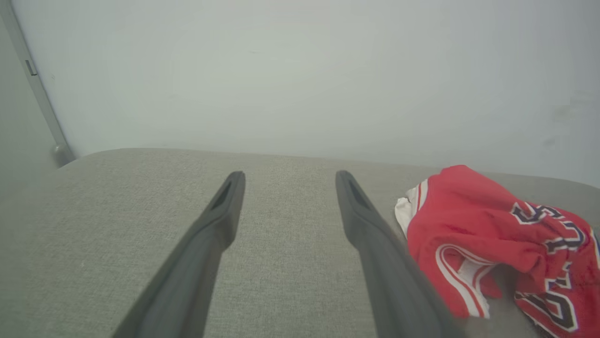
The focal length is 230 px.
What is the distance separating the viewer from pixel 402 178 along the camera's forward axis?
1.275ft

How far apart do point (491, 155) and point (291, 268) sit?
28.30 inches

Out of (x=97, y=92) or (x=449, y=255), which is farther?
(x=97, y=92)

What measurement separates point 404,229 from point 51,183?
48.9 cm

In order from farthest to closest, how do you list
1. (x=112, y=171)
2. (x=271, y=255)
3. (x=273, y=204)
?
(x=112, y=171) → (x=273, y=204) → (x=271, y=255)

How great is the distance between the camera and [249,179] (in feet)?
1.153

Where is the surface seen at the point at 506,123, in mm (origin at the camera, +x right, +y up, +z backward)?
(566, 104, -598)

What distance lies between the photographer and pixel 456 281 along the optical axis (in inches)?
7.13

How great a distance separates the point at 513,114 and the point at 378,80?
386 millimetres

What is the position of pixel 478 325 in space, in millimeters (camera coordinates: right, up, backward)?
(154, -140, -185)

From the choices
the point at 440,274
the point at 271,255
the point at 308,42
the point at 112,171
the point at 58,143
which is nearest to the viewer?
the point at 440,274

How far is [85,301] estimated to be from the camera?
7.03 inches

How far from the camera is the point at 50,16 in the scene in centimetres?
48.2

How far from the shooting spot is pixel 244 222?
26.7 centimetres

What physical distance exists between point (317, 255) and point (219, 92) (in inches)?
18.81

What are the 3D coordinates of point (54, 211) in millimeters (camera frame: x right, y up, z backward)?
(-295, -61, -264)

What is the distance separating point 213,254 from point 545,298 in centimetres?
25.7

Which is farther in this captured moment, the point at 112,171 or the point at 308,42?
the point at 308,42

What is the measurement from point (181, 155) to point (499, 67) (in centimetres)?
74.0

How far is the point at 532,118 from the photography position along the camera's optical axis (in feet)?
1.935

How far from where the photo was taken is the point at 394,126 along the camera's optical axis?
0.605 metres

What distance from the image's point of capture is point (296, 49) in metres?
0.519
